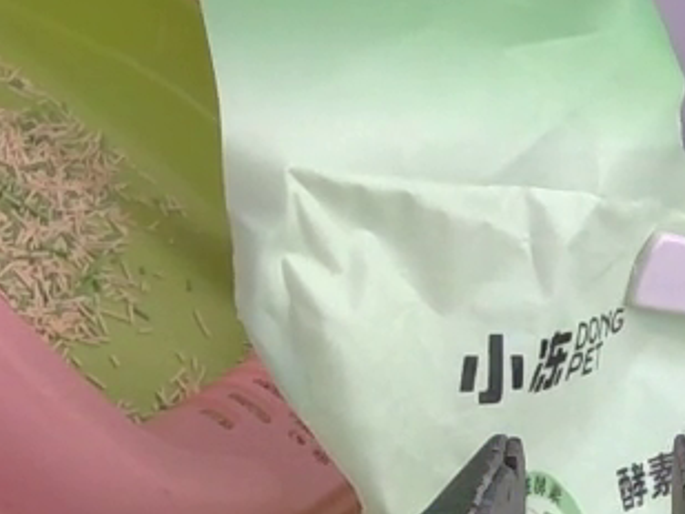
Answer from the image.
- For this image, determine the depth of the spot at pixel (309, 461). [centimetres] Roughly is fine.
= 30
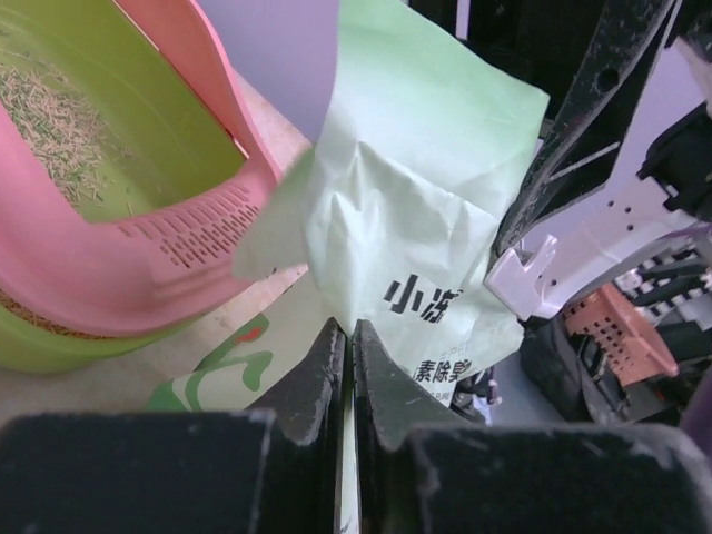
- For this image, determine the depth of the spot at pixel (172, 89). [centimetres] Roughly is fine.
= 44
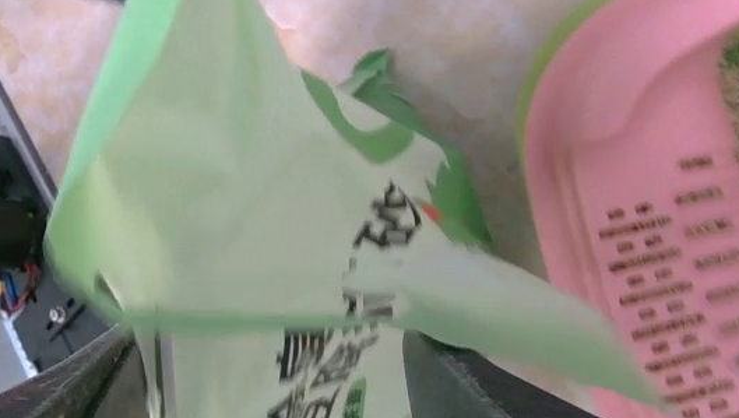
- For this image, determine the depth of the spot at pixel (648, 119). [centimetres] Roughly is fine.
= 24
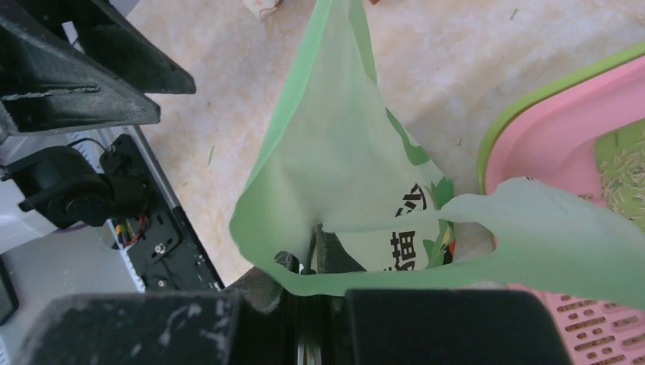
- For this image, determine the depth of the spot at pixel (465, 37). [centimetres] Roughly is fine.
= 34
